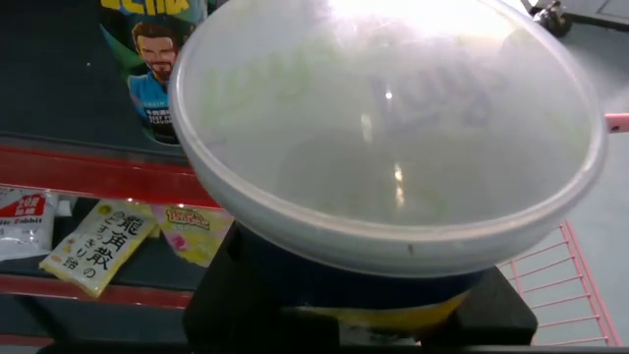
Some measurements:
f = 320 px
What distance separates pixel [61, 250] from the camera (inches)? 23.1 inches from the camera.
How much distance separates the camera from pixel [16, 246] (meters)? About 0.587 meters from the camera.
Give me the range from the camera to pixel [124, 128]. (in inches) Pixel [124, 128] sits about 10.6 inches away.
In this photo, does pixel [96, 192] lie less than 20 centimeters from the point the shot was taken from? no
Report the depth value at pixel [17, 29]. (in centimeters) About 33.1 centimeters from the camera.
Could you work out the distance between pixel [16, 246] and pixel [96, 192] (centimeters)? The distance is about 48.2 centimeters.
